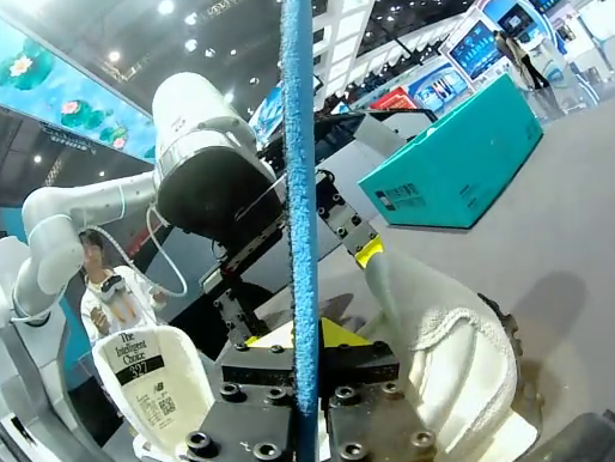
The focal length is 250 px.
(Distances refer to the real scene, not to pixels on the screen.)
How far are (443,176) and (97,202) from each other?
680 mm

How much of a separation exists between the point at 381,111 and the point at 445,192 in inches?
105.30

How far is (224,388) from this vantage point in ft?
0.215

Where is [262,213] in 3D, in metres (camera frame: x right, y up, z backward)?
(-0.034, 0.013, -0.188)

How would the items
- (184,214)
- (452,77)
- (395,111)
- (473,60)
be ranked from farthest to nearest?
(452,77)
(473,60)
(395,111)
(184,214)

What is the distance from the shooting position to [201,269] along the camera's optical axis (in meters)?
2.586

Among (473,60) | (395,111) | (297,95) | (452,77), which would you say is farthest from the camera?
(452,77)

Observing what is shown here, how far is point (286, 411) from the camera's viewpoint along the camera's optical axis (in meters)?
0.061

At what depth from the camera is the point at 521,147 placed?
11.83 inches

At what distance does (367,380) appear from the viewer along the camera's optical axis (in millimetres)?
73

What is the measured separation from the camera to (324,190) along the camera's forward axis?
171 millimetres

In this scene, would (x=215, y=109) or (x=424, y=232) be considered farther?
(x=424, y=232)

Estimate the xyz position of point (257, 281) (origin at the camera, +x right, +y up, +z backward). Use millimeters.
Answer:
(-531, -541, -2641)

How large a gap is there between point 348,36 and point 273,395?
28.888ft

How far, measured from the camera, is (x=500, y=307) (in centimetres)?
15.5

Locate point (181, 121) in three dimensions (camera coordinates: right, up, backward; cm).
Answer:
(-12.5, 10.8, -21.2)

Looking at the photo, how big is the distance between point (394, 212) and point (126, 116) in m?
6.404

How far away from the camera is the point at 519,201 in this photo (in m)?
0.243

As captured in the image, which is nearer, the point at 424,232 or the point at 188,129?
the point at 188,129

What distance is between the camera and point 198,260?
2595 mm

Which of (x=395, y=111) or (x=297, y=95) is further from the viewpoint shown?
(x=395, y=111)

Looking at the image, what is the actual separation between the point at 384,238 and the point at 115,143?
6722 millimetres

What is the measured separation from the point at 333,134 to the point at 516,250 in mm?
2764
